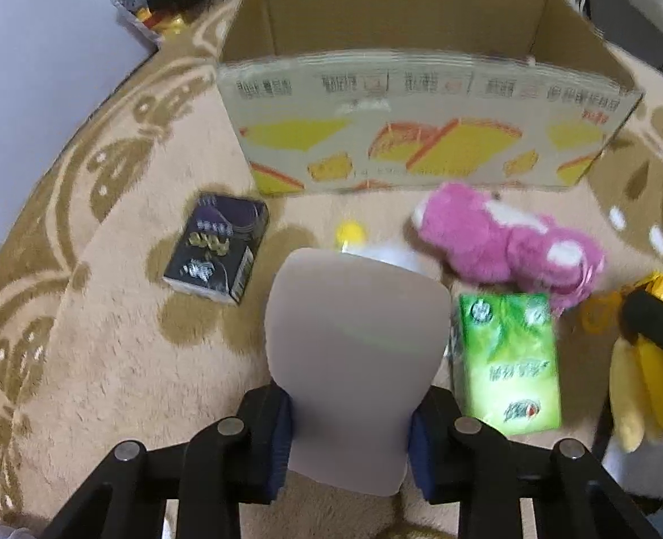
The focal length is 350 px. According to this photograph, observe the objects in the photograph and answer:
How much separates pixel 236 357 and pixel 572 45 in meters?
0.320

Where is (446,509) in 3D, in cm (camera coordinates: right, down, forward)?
(5.8, 12.6, 14.5)

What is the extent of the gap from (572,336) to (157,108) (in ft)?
1.361

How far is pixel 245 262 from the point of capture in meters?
0.199

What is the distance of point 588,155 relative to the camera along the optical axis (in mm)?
185

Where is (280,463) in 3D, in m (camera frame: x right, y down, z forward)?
(-0.013, 0.048, 0.077)

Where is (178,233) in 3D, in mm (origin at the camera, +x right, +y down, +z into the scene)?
(-106, -24, 225)

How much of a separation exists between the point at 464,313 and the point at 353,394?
9.3cm

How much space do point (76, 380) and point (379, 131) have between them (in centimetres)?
24.6

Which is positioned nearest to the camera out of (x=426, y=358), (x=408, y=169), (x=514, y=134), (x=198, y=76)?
(x=426, y=358)

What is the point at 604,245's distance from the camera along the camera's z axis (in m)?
0.204

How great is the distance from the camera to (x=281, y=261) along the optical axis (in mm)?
212

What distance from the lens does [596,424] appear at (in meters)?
0.153

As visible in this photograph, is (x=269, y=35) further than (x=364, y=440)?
Yes

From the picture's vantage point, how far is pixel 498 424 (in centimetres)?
13.7

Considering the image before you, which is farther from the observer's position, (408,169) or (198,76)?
(198,76)

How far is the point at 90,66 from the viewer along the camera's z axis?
796 mm

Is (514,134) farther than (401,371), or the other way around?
(514,134)

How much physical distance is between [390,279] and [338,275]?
13 millimetres

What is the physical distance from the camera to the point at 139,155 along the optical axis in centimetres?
27.9

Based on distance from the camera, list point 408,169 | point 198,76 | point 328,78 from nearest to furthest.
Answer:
point 328,78
point 408,169
point 198,76

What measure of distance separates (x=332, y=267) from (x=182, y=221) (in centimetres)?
17.6

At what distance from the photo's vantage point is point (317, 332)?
0.089 metres
